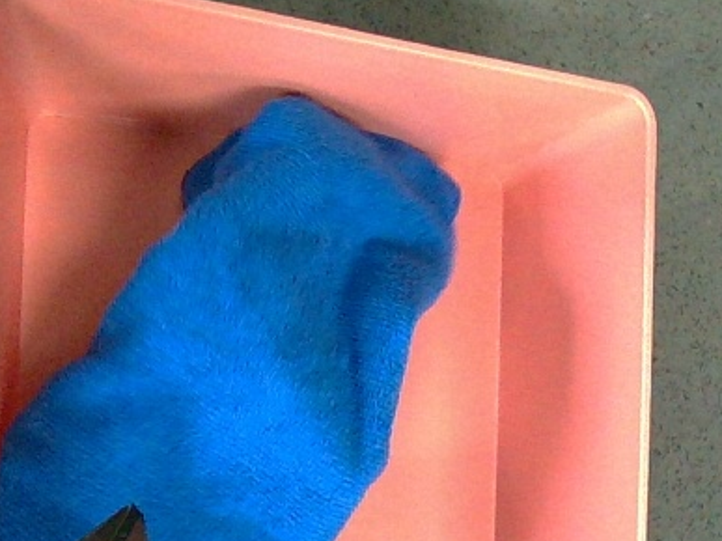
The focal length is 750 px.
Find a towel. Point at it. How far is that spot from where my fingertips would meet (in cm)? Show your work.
Where the fingertips would meet: pixel (441, 532), depth ≈ 10.0 cm
Towel: pixel (254, 415), depth ≈ 25.5 cm
Forward = object depth − fingertip depth = 25.5 − 10.0 = 15.5 cm
Right of the fingertips ≈ -5.2 cm
Down from the fingertips ≈ -0.6 cm
Distance = √(forward² + right² + down²) = √(15.5² + (-5.2)² + (-0.6)²) = 16.4 cm
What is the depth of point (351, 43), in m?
0.249
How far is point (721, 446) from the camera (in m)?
0.439
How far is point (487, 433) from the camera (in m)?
0.380
